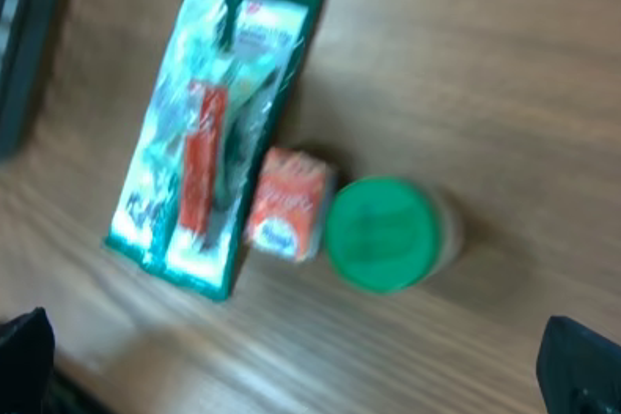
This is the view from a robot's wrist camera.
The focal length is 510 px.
true width of the green lid = 6.6 cm
the green lid distance to camera = 28.7 cm
